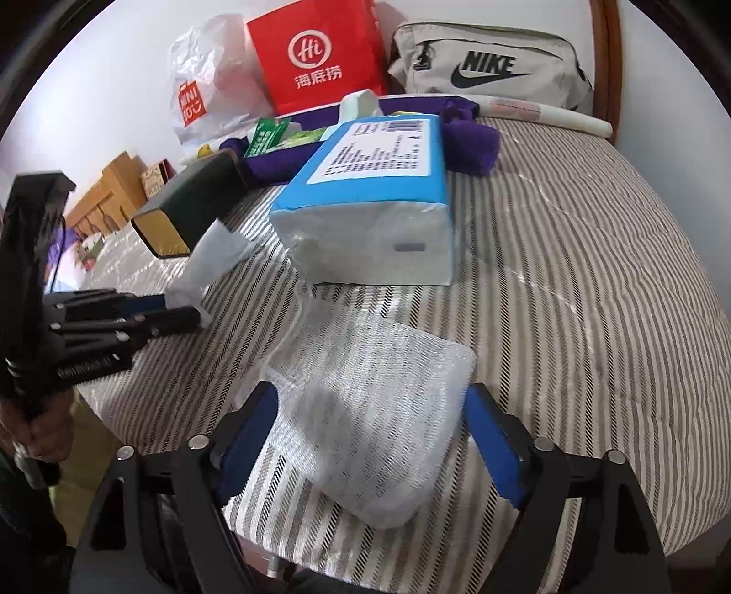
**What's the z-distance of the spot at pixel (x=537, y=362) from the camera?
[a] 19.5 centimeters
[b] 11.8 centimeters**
[b]

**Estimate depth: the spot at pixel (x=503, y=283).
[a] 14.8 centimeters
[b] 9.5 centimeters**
[a]

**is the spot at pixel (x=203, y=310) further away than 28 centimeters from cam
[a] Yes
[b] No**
[b]

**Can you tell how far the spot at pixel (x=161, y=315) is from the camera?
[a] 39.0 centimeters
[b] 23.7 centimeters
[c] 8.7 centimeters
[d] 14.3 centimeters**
[d]

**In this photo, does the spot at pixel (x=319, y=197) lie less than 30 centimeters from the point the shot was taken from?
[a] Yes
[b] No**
[a]

